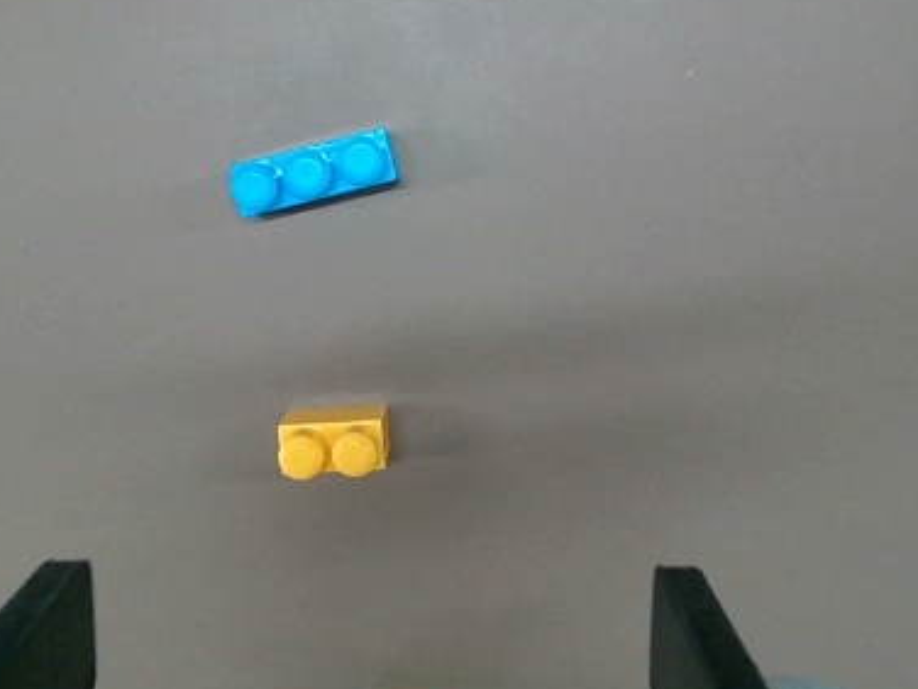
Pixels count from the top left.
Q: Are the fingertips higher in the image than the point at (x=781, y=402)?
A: no
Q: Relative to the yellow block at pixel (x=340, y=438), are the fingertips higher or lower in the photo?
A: lower
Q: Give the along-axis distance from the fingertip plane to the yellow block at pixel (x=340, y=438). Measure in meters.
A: 0.38m
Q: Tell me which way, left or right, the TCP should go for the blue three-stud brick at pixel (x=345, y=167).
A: left
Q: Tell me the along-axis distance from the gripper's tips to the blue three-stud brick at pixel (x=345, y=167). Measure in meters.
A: 0.39m
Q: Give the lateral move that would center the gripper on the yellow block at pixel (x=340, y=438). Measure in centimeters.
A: left by 5cm
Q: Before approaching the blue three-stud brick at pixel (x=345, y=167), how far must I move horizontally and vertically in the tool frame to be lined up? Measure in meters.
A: left by 0.04m, then up by 0.06m
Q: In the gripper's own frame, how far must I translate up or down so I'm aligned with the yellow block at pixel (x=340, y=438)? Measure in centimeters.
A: down by 9cm
